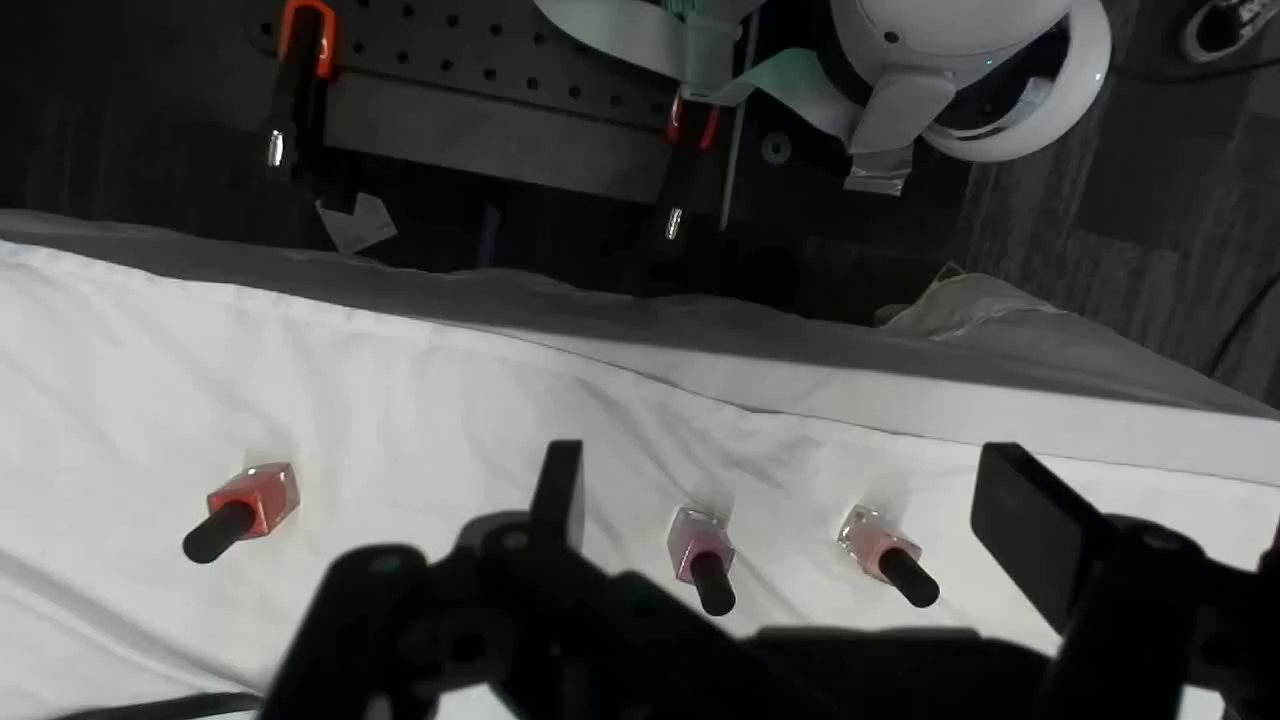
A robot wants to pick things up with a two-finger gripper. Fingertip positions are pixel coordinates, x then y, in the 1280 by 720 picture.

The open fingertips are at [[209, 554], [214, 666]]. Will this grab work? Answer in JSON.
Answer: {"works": false, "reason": "misses"}

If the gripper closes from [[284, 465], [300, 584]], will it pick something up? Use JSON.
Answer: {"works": false, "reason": "misses"}

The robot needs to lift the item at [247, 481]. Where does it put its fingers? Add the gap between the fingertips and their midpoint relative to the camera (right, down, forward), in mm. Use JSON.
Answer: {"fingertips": [[201, 487], [268, 549]], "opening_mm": 44, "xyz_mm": [-202, 77, 364]}

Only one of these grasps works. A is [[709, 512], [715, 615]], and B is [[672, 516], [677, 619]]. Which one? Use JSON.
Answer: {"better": "A", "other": "slips"}

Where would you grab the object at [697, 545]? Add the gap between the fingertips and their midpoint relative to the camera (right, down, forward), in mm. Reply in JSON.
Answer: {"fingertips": [[660, 540], [757, 584]], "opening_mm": 61, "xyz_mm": [36, 108, 399]}

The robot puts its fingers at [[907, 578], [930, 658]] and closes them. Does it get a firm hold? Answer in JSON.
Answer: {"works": false, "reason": "finger_hits_object"}

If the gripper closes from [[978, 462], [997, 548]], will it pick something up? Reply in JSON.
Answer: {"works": false, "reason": "misses"}

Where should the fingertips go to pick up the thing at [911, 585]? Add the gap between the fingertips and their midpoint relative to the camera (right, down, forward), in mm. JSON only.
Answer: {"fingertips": [[862, 613], [936, 520]], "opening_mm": 66, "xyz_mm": [141, 113, 407]}

